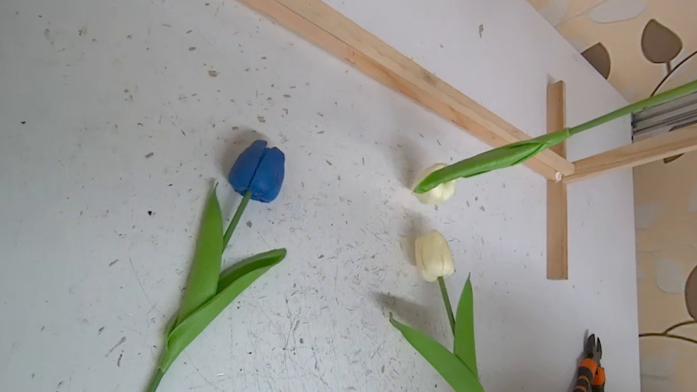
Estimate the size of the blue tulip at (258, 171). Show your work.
Physical size ≈ 3.7 cm
Edges: (248, 193), (272, 146)
Size in the image = √((272 − 248)² + (193 − 146)²) = 53 px
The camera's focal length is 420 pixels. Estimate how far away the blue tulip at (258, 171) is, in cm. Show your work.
Distance from the camera = focal length × physical size / size in the image = 420 × 3.7 / 53 = 29.3 cm
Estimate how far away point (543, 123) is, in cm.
60.9
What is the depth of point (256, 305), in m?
0.32
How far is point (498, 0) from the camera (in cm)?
57.9
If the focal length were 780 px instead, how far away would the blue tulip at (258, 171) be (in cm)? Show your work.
Distance from the camera = focal length × physical size / size in the image = 780 × 3.7 / 53 = 54.5 cm
